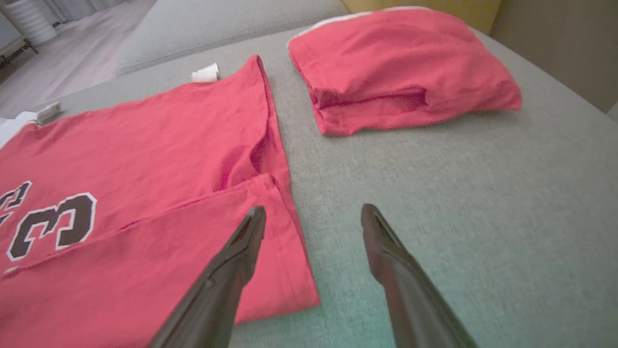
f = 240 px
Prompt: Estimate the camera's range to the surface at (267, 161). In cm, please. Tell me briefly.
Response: The distance between the lens and the surface at (267, 161) is 18.0 centimeters.

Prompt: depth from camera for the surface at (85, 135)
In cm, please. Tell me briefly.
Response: In this image, the depth of the surface at (85, 135) is roughly 23.5 centimeters.

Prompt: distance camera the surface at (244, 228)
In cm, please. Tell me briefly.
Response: The distance between the lens and the surface at (244, 228) is 9.2 centimeters.

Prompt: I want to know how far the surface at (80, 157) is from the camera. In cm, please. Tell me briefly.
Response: The surface at (80, 157) is at a depth of 21.4 centimeters.

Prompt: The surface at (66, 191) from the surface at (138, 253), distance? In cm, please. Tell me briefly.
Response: The surface at (66, 191) and the surface at (138, 253) sit about 11.1 centimeters from each other.

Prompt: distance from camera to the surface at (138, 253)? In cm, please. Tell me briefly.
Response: From where the picture was taken, the surface at (138, 253) is about 14.7 centimeters away.

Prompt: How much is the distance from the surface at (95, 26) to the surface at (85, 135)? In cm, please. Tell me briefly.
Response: The distance from the surface at (95, 26) to the surface at (85, 135) is 307.5 centimeters.

